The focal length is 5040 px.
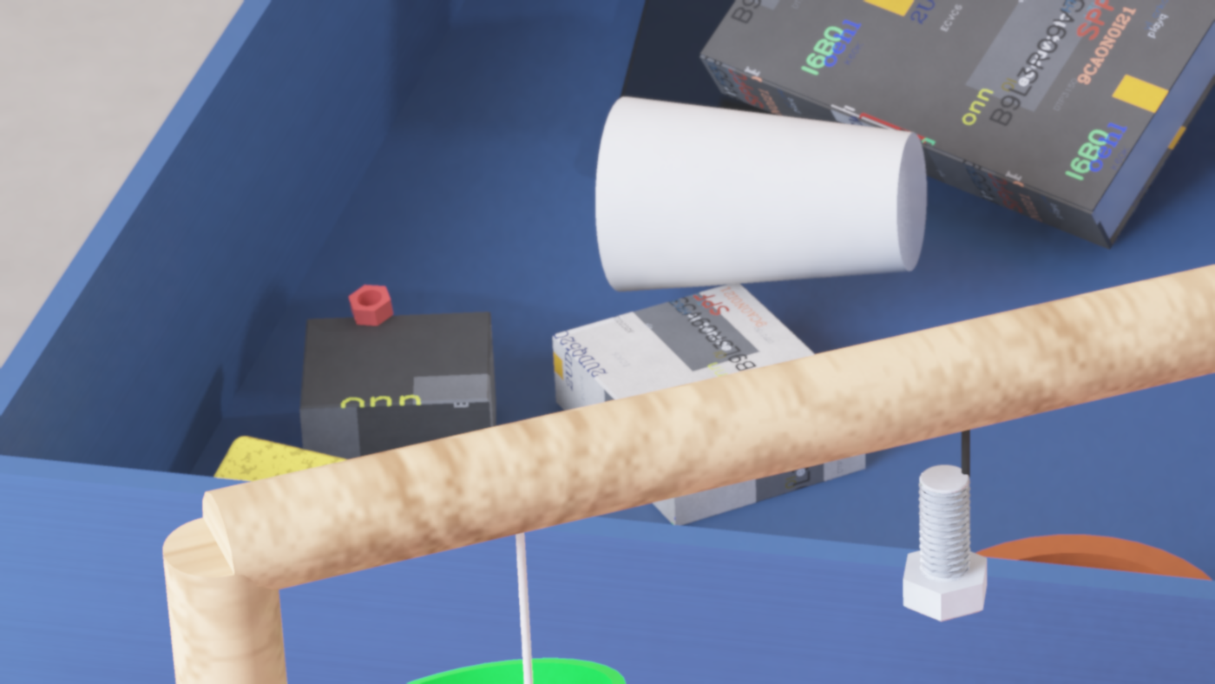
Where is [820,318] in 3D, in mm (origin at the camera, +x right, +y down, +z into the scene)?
(75, -8, 1767)

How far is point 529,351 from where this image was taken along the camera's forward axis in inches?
69.12

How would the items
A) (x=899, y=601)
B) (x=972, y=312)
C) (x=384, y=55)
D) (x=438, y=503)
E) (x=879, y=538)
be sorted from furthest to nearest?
(x=384, y=55)
(x=972, y=312)
(x=879, y=538)
(x=899, y=601)
(x=438, y=503)

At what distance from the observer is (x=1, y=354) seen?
136.61 inches

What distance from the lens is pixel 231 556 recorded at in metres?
1.106

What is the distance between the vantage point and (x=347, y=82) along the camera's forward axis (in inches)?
72.29

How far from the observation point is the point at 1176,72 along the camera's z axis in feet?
5.889

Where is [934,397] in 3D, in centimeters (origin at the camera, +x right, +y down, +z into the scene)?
(7.5, 1.3, 115.1)

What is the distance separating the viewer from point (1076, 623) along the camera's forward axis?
1417 millimetres

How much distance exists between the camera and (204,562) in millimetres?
1111

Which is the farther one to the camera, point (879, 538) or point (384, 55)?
point (384, 55)

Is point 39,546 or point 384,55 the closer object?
point 39,546

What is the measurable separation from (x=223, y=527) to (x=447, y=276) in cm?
69.8

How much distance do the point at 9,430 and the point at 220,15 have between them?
239.3cm

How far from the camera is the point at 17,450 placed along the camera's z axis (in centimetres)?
152.8

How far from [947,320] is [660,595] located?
1.120ft

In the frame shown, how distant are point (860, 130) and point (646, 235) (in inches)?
3.19
